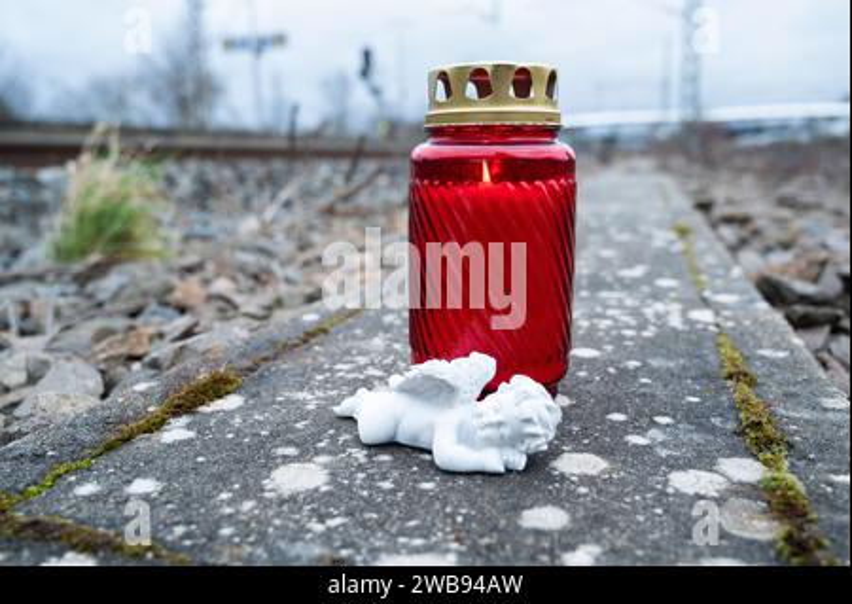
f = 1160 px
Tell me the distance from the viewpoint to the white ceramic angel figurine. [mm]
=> approx. 449 mm
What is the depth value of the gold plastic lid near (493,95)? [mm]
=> approx. 463 mm
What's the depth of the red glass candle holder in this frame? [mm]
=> approx. 477 mm
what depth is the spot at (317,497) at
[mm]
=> approx. 428 mm
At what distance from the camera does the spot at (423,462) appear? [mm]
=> approx. 453 mm
